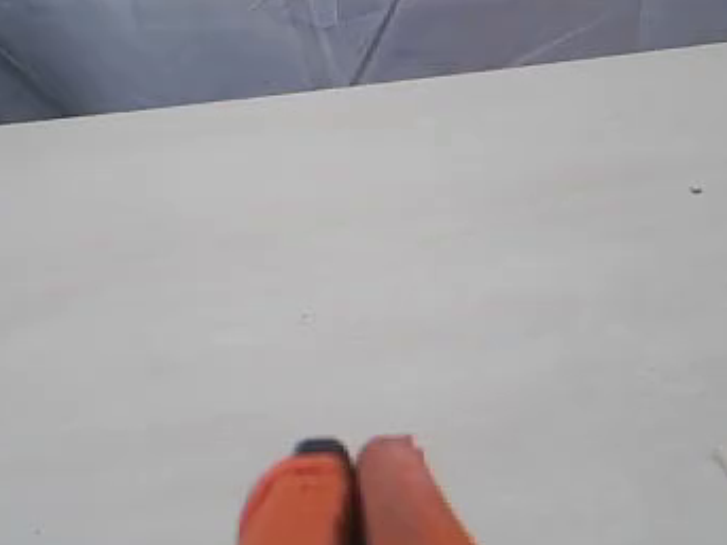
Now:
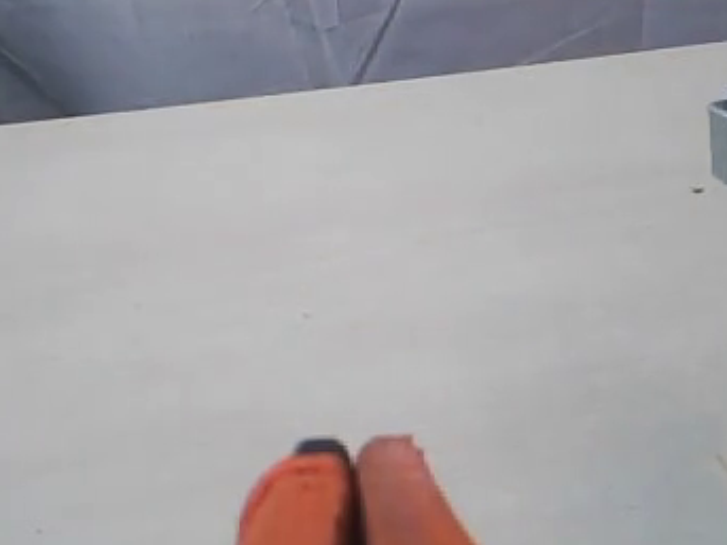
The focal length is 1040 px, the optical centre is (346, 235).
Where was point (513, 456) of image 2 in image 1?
[513, 457]
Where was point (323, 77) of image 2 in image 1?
[322, 76]
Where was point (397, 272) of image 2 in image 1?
[396, 272]
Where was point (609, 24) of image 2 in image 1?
[607, 23]
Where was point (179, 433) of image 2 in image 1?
[179, 434]
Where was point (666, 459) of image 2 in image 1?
[664, 459]
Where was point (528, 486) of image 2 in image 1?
[527, 487]
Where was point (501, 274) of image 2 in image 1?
[500, 274]
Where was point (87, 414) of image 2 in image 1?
[88, 415]
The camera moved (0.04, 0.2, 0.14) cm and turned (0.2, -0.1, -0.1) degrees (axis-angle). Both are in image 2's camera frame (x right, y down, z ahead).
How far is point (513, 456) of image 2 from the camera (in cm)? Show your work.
Match in image 1: (513, 457)
Lens distortion: small
Without the rotation = (513, 457) rotated by (-0.2, 0.1, 0.1) degrees = (515, 461)
Parallax in y = 461 - 456 = 5 px, too small to triangulate
Depth: about 38.2 cm
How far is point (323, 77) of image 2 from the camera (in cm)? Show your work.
Match in image 1: (322, 76)
Lens distortion: small
Without the rotation = (322, 76) rotated by (-0.2, 0.1, 0.1) degrees = (324, 80)
Parallax in y = 80 - 77 = 3 px, too small to triangulate
Depth: about 83.3 cm
